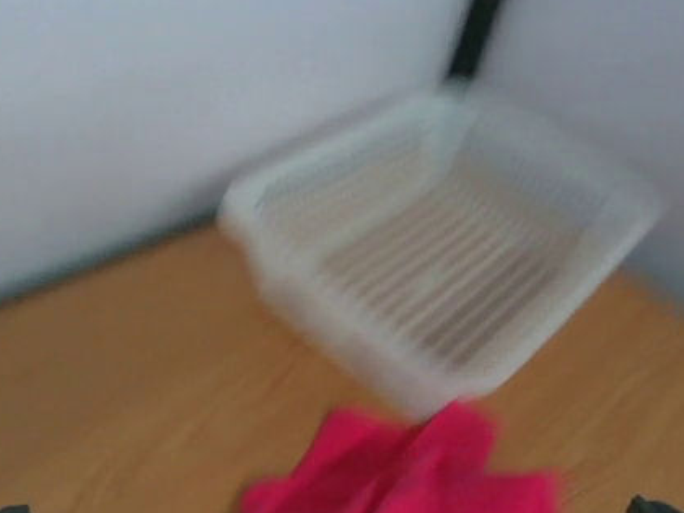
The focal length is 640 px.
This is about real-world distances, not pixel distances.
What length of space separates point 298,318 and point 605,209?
33.2cm

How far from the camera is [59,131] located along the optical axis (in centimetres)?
49.4

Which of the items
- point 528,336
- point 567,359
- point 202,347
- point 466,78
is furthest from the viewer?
point 466,78

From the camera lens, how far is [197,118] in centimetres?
58.2

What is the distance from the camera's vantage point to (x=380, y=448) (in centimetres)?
48.3

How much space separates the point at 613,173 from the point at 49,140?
587 millimetres

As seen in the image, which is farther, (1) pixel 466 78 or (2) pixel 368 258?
(1) pixel 466 78

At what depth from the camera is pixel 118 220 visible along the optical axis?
591mm

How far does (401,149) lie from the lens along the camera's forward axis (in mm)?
704

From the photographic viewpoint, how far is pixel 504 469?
495mm

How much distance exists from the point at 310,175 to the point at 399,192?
16.5 centimetres

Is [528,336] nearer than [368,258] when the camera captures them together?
Yes

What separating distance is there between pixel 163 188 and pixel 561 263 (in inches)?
16.37

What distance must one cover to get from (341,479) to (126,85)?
34.7 cm

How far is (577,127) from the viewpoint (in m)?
0.755

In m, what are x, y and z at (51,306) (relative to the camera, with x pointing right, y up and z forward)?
(-0.248, -0.043, 0.533)

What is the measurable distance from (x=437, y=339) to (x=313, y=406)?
0.467ft

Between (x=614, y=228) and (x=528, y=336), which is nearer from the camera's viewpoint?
(x=528, y=336)

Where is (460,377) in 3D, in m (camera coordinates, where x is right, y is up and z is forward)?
(0.078, -0.080, 0.421)

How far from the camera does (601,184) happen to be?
2.129ft

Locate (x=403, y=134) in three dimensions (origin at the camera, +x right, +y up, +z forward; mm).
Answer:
(65, 129, 693)

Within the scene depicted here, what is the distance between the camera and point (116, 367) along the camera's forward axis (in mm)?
500

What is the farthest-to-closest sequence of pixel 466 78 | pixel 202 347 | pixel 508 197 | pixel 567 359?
pixel 466 78, pixel 508 197, pixel 567 359, pixel 202 347
